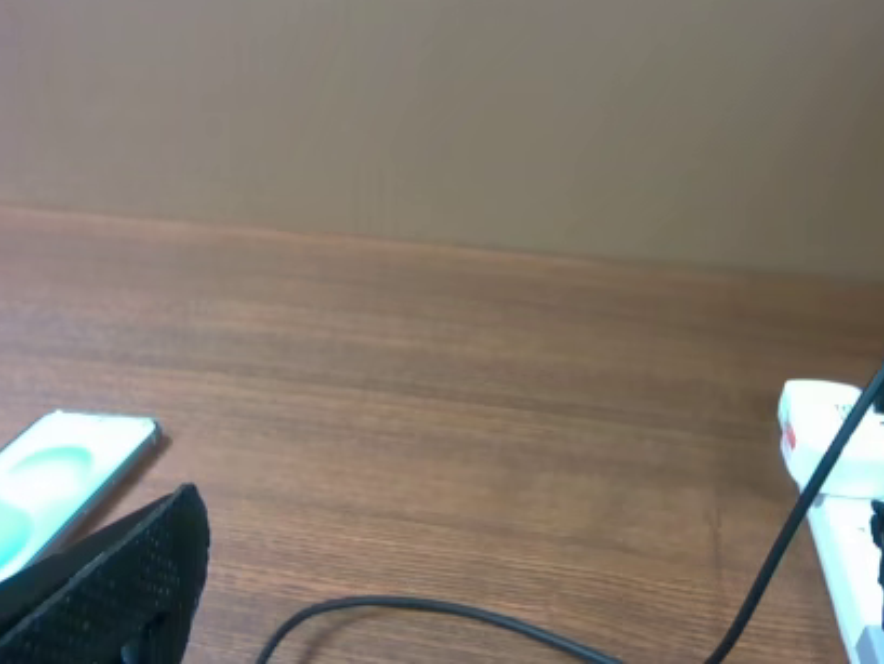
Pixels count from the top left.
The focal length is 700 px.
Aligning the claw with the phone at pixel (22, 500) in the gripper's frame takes 0.251 meters to the left and 0.165 meters down.
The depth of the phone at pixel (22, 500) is 0.332 meters.
